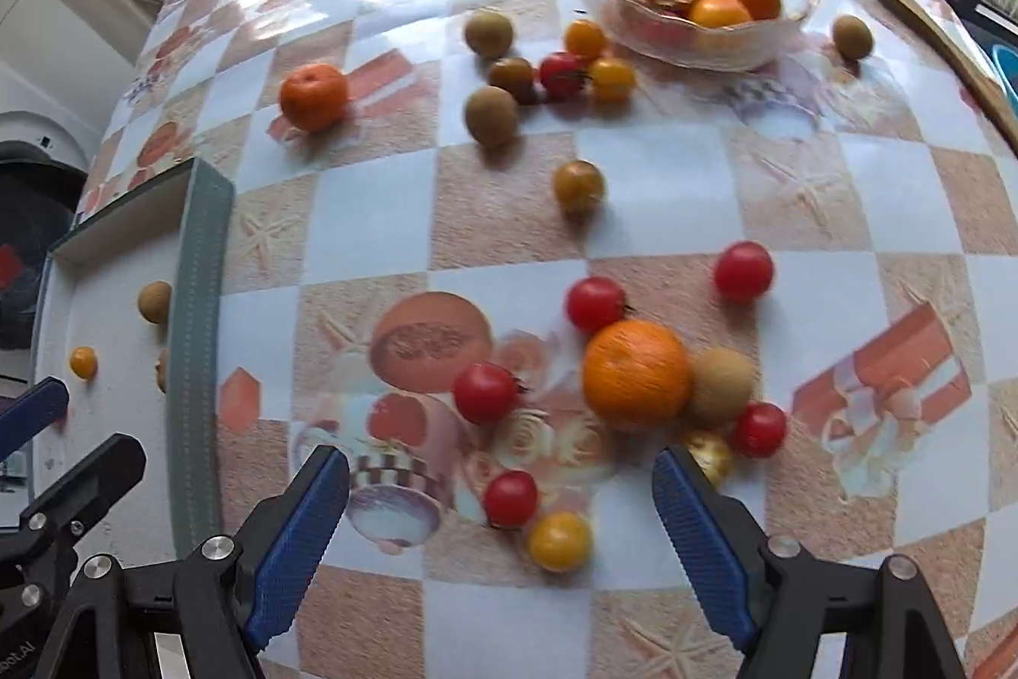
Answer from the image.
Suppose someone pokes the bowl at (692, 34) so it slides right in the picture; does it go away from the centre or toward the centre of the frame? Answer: Away from the centre
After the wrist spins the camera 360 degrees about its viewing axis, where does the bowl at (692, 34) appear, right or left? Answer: Right
